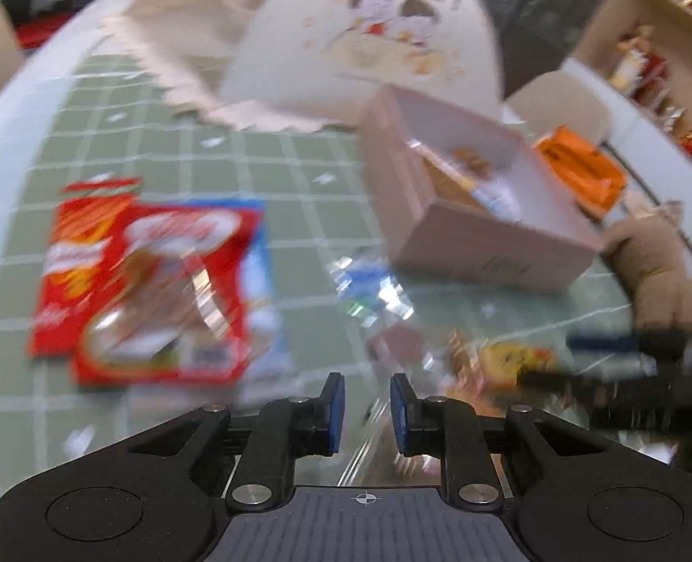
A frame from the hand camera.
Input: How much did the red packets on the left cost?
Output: Can't tell from the photo
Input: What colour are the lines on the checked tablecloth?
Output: White
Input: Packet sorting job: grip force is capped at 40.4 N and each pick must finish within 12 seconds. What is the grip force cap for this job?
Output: 40.4 N
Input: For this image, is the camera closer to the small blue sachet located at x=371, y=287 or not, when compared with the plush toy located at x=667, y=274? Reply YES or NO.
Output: YES
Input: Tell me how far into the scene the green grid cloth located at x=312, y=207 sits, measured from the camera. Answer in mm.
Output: 300 millimeters
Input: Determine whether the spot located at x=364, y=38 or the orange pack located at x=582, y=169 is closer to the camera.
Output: the spot located at x=364, y=38
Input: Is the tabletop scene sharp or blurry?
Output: Blurry
